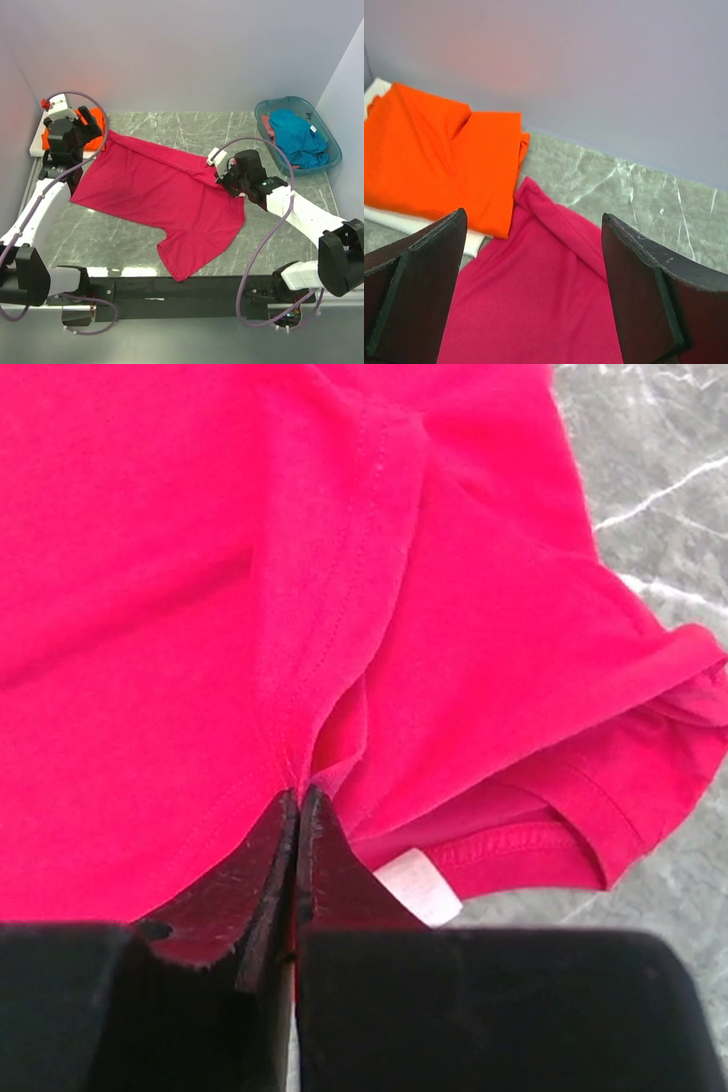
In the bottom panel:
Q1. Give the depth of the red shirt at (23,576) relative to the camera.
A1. 8.4 inches.

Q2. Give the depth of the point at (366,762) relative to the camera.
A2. 8.0 inches.

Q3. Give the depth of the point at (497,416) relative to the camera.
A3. 9.6 inches.

